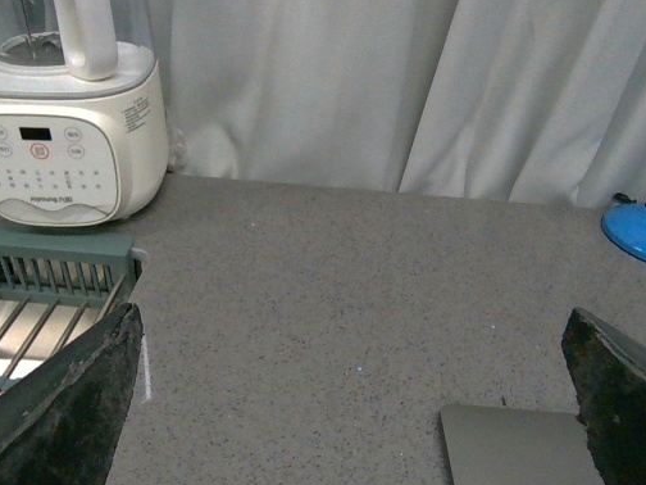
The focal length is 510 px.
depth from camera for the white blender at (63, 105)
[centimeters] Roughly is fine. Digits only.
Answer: 49
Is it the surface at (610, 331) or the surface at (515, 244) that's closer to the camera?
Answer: surface at (610, 331)
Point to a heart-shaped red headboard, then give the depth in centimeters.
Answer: Not in frame.
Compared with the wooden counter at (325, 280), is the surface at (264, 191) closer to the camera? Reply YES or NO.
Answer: Not found.
